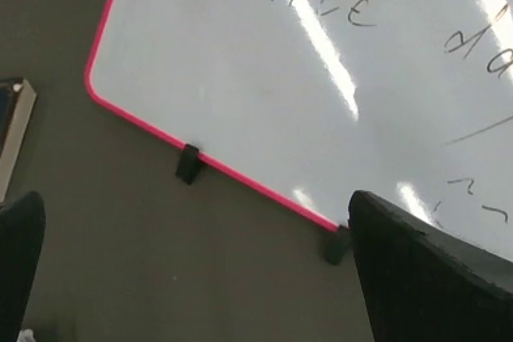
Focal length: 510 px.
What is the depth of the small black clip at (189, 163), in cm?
46.5
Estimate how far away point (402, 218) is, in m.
0.12
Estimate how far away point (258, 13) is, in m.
0.41
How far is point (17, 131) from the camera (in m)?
0.50
